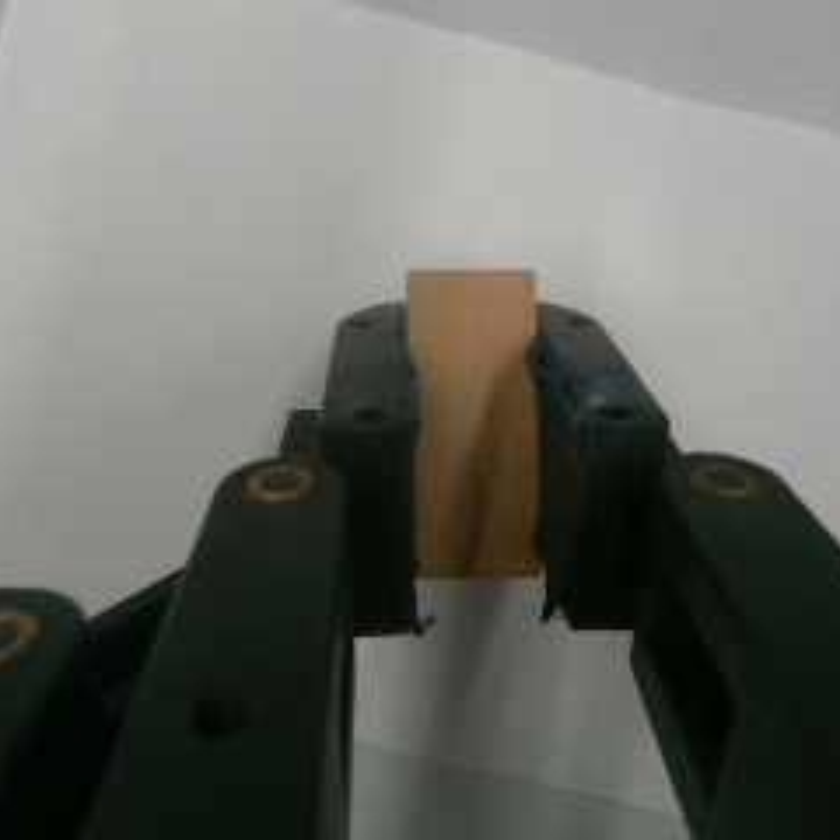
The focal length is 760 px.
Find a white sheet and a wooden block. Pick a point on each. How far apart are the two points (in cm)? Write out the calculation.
White sheet: pixel (239, 155), depth ≈ 11.0 cm
Wooden block: pixel (470, 306), depth ≈ 9.7 cm
Gap in the image plane ≈ 4.1 cm
Depth gap = 11.0 − 9.7 = 1.3 cm
Total distance = √(gap in the image plane² + depth gap²) = √(4.1² + 1.3²) = 4.3 cm
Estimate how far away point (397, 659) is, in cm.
10.7
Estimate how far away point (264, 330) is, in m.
0.11
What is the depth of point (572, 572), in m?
0.08
